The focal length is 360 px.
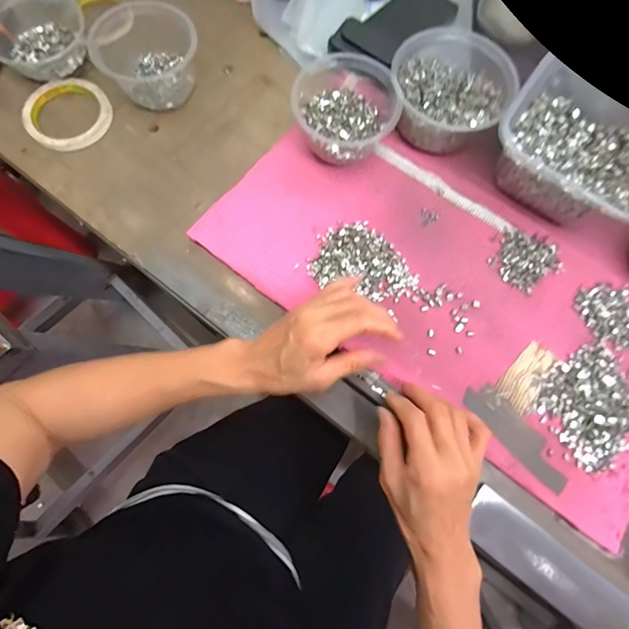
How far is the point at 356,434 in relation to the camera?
36.4cm

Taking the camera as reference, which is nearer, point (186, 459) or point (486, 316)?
point (486, 316)

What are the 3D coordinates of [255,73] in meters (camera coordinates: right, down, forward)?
(-0.078, -0.318, 0.471)

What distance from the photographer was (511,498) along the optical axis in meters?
0.353

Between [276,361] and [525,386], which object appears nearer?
[276,361]

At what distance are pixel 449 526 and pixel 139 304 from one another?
88.7 centimetres

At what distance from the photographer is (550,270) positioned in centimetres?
39.9

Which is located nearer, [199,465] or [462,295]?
[462,295]

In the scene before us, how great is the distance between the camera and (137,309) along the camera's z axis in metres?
0.930

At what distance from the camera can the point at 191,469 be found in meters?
0.541

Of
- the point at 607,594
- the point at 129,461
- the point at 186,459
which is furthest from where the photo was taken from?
the point at 129,461

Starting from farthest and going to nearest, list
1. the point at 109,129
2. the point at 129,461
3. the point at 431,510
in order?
the point at 129,461, the point at 109,129, the point at 431,510

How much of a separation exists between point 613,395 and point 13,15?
812 mm

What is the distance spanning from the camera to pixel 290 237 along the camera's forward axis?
39.7 cm

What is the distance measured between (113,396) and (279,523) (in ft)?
1.253

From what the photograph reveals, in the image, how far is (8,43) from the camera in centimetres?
43.8

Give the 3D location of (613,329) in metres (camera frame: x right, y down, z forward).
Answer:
(0.320, 0.016, 0.382)

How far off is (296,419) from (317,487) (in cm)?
11.5

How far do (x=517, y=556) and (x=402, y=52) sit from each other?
0.531m

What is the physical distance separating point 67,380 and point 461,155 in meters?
0.477

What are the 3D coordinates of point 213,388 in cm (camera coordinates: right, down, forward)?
(-9.0, 6.6, 31.8)

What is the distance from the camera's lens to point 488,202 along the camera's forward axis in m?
0.426

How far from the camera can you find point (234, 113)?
1.484ft
